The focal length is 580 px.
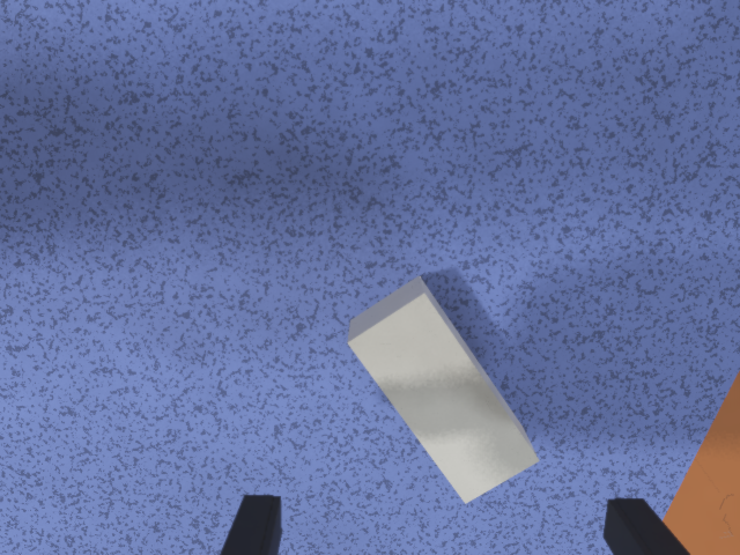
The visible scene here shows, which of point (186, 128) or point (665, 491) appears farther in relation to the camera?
point (665, 491)

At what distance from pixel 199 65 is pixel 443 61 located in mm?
79

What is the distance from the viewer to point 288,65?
18.9cm

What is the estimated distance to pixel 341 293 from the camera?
0.21 meters

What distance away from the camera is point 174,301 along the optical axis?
0.21 metres

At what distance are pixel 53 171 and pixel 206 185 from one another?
5.2 centimetres

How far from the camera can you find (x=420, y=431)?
19.5 cm

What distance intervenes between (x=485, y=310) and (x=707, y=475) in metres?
0.11

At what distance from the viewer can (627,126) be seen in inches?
7.59

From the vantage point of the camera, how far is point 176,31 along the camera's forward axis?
0.614 feet

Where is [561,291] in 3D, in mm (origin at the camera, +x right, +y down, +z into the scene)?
(68, 5, 207)

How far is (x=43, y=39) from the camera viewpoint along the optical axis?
0.19m

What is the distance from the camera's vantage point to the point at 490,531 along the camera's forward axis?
0.23m

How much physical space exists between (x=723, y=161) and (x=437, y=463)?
0.459ft

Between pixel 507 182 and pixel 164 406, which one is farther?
pixel 164 406

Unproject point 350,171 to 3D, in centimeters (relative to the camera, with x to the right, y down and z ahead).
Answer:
(-0.6, -3.6, 19.7)
